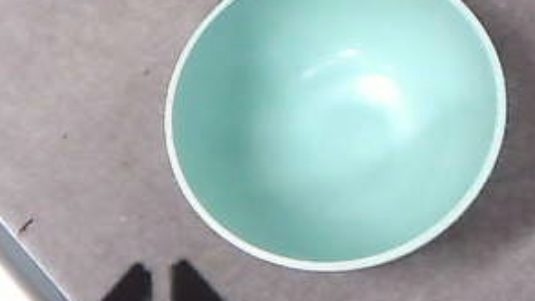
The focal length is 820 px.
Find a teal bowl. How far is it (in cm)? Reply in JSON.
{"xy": [338, 104], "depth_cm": 34.8}
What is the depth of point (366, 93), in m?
0.34
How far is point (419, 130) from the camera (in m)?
0.33
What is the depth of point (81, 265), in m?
0.36
